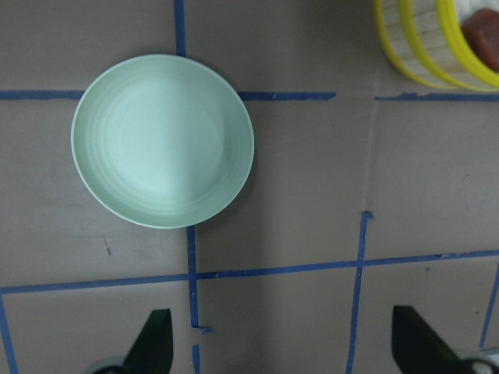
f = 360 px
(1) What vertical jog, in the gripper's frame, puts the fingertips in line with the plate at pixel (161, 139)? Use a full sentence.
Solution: The gripper's vertical error to the plate at pixel (161, 139), expressed in its own frame, is 84 millimetres up.
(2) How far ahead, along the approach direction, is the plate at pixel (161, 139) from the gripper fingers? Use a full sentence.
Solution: In the pointing direction, the distance still to close between the jaws and the plate at pixel (161, 139) is 277 millimetres.
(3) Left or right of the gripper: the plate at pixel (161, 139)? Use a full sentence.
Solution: The plate at pixel (161, 139) is positioned to the gripper's left.
